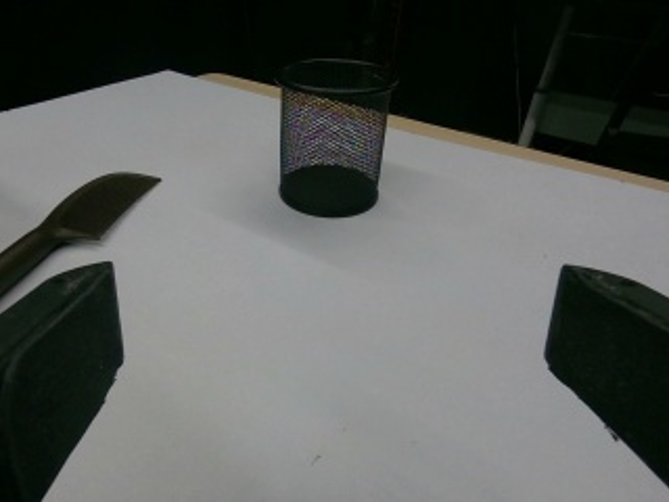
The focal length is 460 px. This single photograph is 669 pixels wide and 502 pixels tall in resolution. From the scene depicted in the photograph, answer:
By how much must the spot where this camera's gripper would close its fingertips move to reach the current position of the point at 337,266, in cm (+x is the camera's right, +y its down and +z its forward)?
(0.3, 0.4, 19.4)

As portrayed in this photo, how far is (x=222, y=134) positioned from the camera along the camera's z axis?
1.558 ft

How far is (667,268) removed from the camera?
0.335 m

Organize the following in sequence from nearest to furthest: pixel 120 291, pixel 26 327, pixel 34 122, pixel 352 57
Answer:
pixel 26 327, pixel 120 291, pixel 34 122, pixel 352 57

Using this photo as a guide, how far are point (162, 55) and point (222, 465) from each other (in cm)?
163.9

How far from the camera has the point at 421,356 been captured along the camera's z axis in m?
0.248

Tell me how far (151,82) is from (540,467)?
617 mm

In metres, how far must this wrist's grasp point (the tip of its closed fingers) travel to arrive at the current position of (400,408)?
0.132

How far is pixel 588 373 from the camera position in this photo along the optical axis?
84 millimetres

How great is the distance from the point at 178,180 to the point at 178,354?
19.9 centimetres

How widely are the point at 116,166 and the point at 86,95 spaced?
22.1 cm

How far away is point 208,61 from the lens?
1.504 meters

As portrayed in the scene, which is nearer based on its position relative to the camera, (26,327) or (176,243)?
(26,327)

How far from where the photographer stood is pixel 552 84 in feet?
5.253

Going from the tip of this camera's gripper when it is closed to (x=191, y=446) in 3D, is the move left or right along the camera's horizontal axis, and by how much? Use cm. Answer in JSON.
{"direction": "left", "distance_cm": 6.1}

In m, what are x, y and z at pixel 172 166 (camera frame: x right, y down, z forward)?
(-0.150, -0.078, 0.408)

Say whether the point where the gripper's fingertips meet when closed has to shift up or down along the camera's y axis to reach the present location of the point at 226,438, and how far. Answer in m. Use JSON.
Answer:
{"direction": "down", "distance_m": 0.077}

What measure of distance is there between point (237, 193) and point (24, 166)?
8.02 inches

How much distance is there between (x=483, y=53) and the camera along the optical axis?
1.747 meters

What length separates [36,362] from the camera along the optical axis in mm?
57

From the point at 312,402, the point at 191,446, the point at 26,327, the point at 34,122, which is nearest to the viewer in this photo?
the point at 26,327

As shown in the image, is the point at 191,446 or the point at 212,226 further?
the point at 212,226

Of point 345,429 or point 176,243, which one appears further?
point 176,243

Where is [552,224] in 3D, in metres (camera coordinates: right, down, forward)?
(0.169, -0.020, 0.370)

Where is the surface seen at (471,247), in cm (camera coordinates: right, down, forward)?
(9.7, -0.2, 33.7)

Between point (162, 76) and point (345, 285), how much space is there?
503mm

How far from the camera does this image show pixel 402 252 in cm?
32.6
